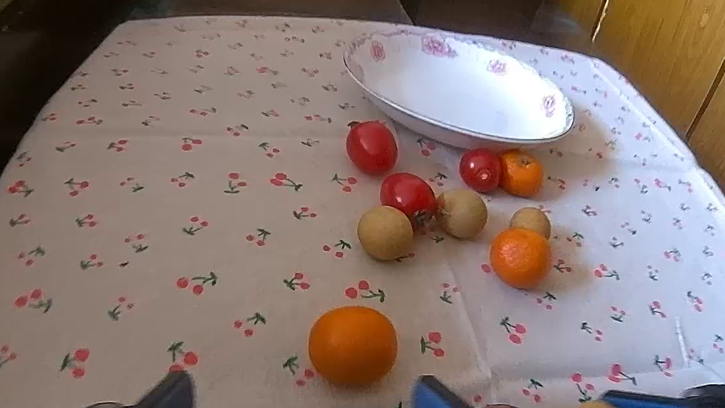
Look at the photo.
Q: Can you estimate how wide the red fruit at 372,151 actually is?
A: 3.1 centimetres
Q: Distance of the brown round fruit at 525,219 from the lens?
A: 26.1 centimetres
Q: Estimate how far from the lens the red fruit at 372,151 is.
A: 28.7 centimetres
